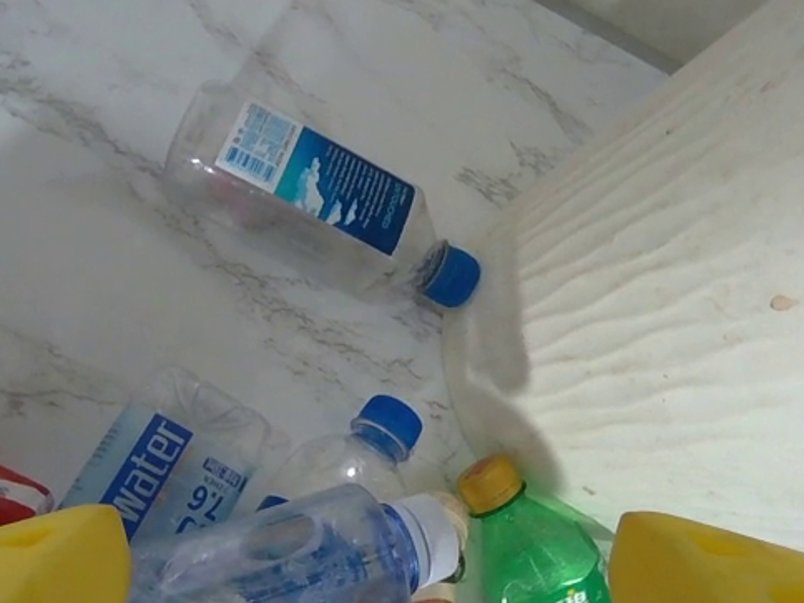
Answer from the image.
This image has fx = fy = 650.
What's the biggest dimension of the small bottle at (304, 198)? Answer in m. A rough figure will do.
0.16 meters.
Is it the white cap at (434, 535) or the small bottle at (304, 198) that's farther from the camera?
Farther: the small bottle
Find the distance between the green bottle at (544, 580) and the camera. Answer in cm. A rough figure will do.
30 centimeters or so.
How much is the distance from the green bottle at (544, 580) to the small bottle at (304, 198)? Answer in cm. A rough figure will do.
About 21 centimeters apart.
